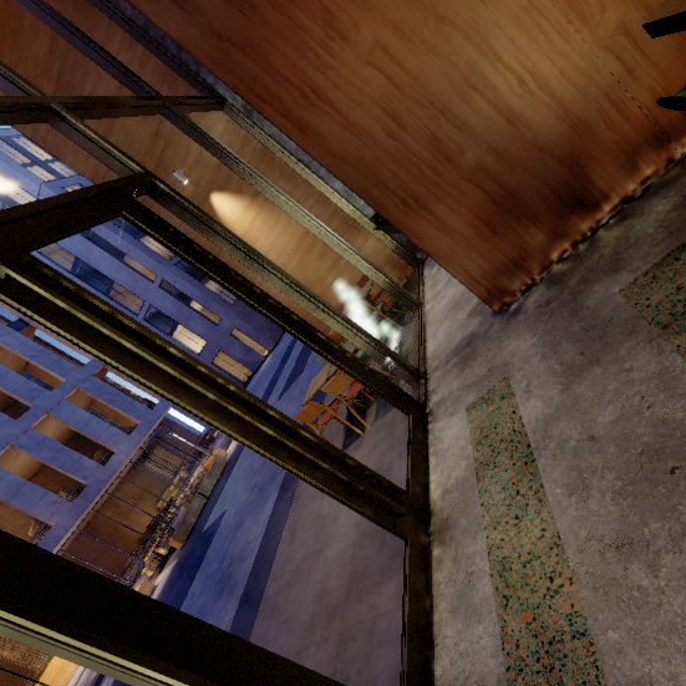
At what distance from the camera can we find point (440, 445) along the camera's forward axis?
3.61 metres

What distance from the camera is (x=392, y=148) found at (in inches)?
141

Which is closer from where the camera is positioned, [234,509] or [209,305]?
[234,509]

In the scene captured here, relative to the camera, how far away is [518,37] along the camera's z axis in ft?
10.1

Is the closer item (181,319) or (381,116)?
(381,116)

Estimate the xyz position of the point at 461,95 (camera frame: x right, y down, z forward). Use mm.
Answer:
(963, -1988, 3305)

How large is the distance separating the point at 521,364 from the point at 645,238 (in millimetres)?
1289

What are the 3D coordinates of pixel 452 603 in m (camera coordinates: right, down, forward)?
(0.70, 1.65, 2.40)

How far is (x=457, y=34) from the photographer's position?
10.2ft

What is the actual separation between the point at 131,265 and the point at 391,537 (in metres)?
38.0

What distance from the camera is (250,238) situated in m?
8.46

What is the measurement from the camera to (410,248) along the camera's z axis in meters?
8.02

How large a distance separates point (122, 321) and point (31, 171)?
41649mm

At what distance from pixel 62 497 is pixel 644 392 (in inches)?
861

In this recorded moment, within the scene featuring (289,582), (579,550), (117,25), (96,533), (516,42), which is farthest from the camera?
(96,533)

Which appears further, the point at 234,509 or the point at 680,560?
the point at 234,509

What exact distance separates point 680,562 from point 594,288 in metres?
2.15

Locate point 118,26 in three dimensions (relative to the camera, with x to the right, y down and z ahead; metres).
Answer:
(-3.67, -5.18, 6.99)

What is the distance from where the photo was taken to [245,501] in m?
10.4

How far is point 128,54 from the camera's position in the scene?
7162mm

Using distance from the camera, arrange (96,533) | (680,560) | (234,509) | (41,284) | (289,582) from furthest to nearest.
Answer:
(96,533)
(234,509)
(289,582)
(41,284)
(680,560)

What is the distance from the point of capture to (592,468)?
2177 millimetres

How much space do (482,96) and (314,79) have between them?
1376 millimetres
